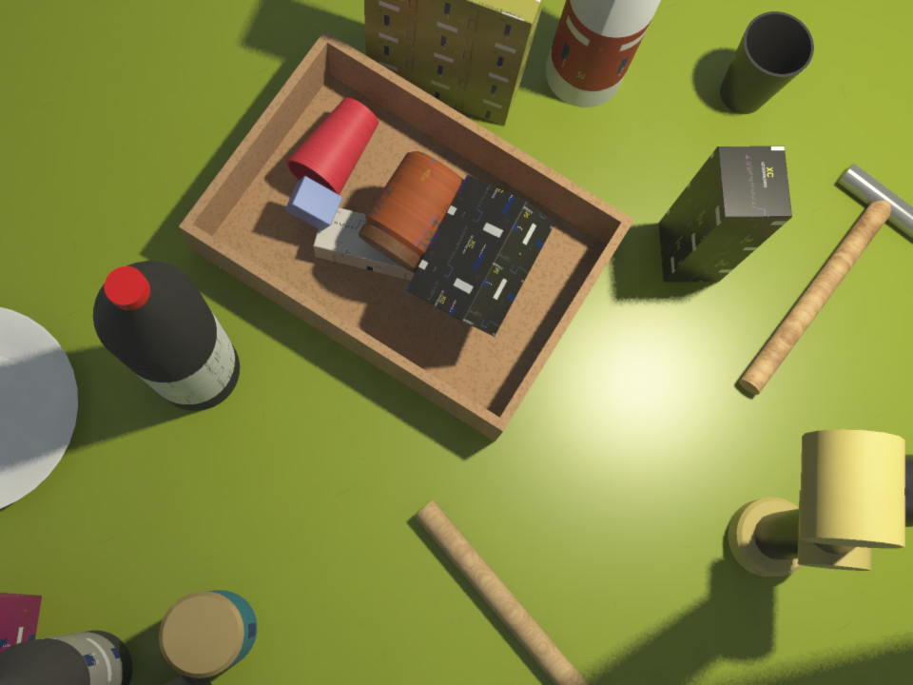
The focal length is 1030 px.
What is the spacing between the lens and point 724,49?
3.934ft

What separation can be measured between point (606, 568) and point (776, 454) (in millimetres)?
221

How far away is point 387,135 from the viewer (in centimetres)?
114.2

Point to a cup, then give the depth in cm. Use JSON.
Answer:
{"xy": [335, 146], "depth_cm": 107.0}

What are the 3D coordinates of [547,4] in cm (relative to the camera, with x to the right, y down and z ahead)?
(10.5, -39.1, 119.6)

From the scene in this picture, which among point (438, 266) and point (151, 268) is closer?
point (151, 268)

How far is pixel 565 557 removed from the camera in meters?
1.05

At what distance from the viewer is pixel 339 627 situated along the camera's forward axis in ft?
3.36

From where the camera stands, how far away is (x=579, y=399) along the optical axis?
1.09 metres

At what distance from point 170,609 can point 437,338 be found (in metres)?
0.38

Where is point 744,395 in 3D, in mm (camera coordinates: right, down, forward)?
(308, 57, 1107)

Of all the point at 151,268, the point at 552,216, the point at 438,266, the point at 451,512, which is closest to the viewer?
the point at 151,268

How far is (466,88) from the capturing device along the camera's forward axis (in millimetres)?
1104

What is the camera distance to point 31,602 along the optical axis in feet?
3.22

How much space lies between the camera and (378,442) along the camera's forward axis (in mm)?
1068

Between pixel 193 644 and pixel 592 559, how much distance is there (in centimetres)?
40.2

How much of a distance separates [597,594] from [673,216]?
0.40 m

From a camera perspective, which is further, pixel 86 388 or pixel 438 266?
pixel 86 388
